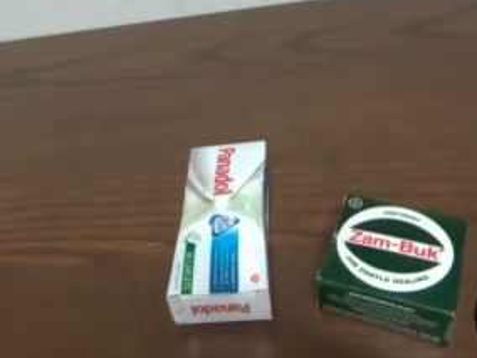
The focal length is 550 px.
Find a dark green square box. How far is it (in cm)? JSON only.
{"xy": [390, 274], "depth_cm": 26.0}
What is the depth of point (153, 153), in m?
0.41
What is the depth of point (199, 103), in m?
0.46
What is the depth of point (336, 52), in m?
0.50
